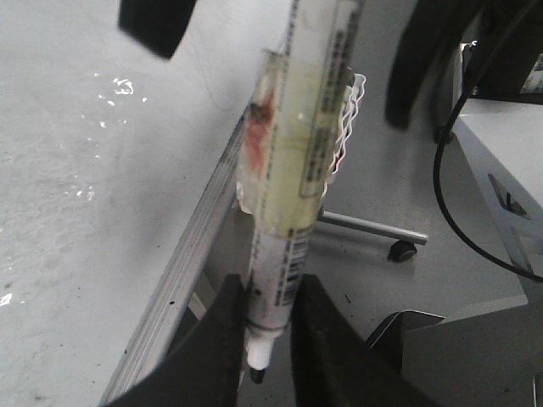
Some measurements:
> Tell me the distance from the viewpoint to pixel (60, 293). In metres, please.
0.194 m.
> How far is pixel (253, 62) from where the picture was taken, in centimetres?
31.8 cm.
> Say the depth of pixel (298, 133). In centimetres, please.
8.5 cm.
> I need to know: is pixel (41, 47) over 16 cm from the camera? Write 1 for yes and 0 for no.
1
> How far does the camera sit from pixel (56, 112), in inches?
8.3 in.
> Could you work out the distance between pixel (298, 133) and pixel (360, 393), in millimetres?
48 mm.
